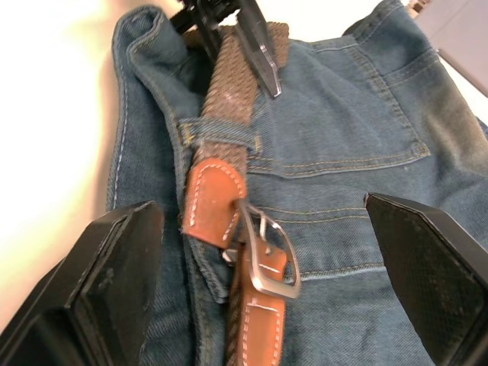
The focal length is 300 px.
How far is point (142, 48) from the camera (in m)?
0.180
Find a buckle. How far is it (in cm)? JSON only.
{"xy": [264, 285], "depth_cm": 12.4}
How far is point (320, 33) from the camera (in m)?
0.346
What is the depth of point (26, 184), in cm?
14.7
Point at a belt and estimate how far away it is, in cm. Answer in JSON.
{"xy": [216, 205], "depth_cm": 14.4}
